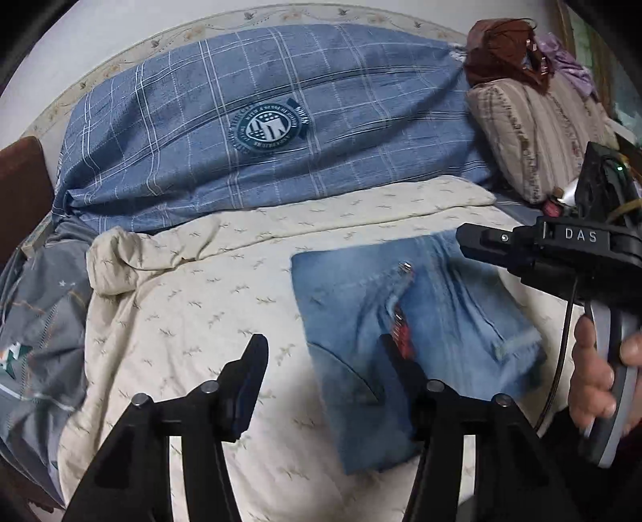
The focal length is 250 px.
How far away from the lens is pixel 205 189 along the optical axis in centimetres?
41.4

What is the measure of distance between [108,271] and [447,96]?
82.4cm

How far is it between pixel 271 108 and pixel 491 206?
0.499 meters

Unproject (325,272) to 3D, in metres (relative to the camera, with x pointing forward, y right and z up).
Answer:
(0.253, 0.005, 0.003)

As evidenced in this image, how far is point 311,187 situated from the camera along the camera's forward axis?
1.492ft

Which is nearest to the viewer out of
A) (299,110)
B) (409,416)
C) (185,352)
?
(409,416)

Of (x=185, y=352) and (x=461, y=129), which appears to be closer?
(x=185, y=352)

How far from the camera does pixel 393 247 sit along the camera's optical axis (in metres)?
0.249

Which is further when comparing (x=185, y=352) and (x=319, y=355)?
(x=185, y=352)

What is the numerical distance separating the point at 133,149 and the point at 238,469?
58.2cm

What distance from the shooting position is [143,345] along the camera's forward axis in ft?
0.837

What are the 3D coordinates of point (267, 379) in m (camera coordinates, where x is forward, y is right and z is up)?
(0.221, -0.051, -0.100)

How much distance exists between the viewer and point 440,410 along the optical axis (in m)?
0.065

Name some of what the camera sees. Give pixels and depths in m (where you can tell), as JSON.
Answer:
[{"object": "folded blue jeans", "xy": [409, 337], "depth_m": 0.185}, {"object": "striped cushion", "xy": [534, 133]}, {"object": "cream bedsheet", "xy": [209, 321], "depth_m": 0.280}, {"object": "blue plaid pillow", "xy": [261, 125], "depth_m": 0.407}]

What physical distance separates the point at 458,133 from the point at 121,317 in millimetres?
795

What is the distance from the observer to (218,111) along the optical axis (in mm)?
379

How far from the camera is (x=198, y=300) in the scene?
1.020ft

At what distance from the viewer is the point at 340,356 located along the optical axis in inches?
7.70
